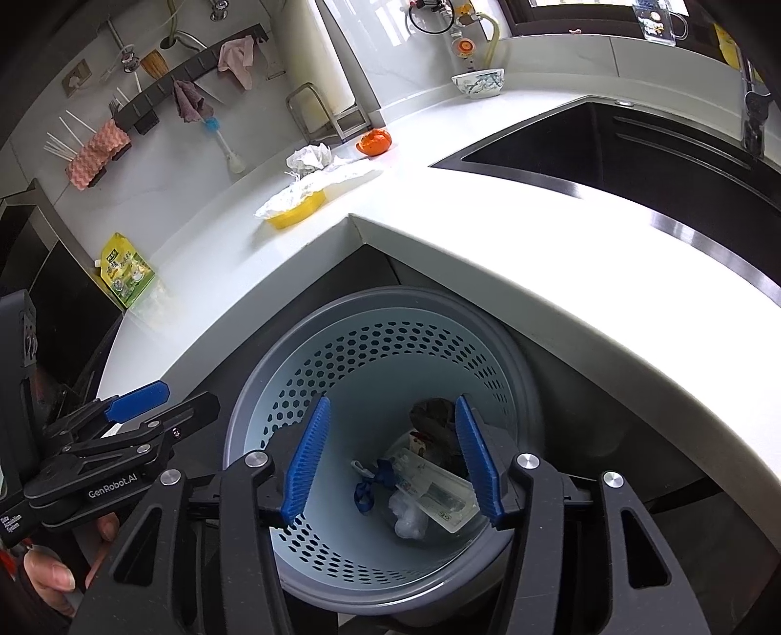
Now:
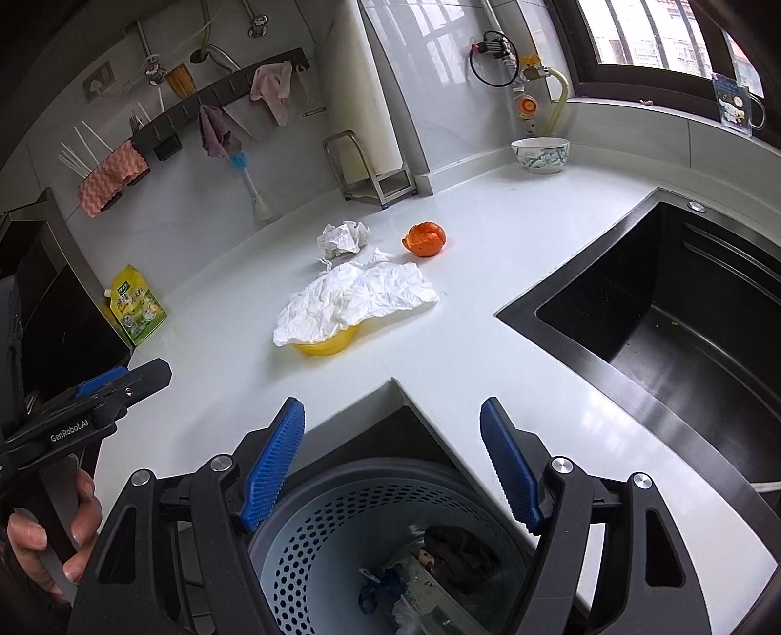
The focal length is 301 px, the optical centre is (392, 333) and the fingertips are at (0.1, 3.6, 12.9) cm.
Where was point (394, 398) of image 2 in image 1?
[353, 236]
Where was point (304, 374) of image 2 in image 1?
[279, 238]
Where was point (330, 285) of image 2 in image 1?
[299, 184]
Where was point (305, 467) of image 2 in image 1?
[285, 309]
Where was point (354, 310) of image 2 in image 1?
[318, 184]
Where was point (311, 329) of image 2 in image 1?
[284, 205]
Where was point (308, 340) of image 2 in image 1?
[282, 210]
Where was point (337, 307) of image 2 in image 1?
[304, 190]
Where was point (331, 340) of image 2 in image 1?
[300, 206]
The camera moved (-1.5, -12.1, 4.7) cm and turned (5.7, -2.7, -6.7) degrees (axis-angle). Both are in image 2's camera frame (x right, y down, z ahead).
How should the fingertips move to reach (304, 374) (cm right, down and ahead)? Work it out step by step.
Same point in image 1: (279, 238)
Lens distortion: too large to triangulate
Depth: about 26.0 cm
Right of the camera: about -7.8 cm
Down from the camera: about 3.7 cm
Offset = (right, down, depth) - fingertips = (-7.8, 3.7, 26.0) - (0.1, 3.6, 12.9) = (-7.9, 0.1, 13.1) cm
Would the fingertips close on that exact spot? no
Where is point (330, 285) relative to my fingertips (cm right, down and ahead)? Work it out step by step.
Same point in image 1: (299, 184)
Lens distortion: too large to triangulate
Depth: about 32.1 cm
Right of the camera = (x - centre x) * depth / focal length = (330 - 392) * 32.1 / 301 = -6.6 cm
Down from the camera = (y - centre y) * depth / focal length = (285 - 333) * 32.1 / 301 = -5.1 cm
Offset = (right, down, depth) - fingertips = (-6.6, -5.1, 32.1) - (0.1, 3.6, 12.9) = (-6.7, -8.7, 19.2) cm
Would the fingertips close on that exact spot? no
